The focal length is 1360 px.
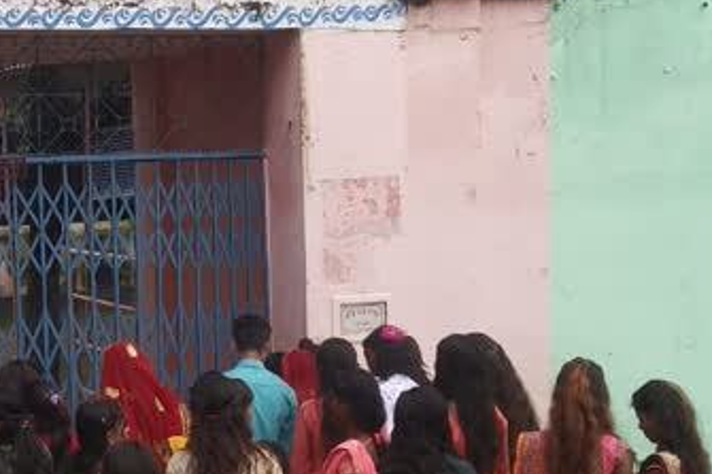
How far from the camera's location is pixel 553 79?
7.30m

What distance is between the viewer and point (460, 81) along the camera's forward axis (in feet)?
23.0

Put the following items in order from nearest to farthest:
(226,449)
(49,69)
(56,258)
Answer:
(226,449) → (56,258) → (49,69)

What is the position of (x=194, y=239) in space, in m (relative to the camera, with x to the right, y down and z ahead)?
(-0.82, 0.01, 6.94)

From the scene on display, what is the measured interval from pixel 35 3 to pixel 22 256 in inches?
47.3

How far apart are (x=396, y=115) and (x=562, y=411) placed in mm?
2781

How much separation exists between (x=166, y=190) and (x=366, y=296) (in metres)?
1.38

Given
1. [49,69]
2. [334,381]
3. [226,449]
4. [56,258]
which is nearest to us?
[226,449]

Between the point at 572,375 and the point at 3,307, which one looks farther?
the point at 3,307

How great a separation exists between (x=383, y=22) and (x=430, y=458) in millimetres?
3146

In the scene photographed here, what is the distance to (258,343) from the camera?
5.57 meters

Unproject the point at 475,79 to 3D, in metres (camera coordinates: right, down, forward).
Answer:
(0.59, -0.79, 7.06)

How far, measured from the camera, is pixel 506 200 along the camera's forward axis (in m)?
7.20

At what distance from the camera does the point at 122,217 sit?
23.9ft

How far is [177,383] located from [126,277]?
89.5 inches

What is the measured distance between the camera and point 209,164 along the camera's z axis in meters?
7.43

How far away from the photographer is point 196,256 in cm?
692

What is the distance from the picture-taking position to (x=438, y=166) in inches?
276

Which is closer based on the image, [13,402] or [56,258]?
[13,402]

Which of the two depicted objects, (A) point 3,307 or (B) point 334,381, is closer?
(B) point 334,381

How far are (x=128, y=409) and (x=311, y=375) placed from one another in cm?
109

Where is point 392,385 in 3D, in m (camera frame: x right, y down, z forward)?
(0.13, 0.55, 5.07)

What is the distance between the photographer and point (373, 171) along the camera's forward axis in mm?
6835
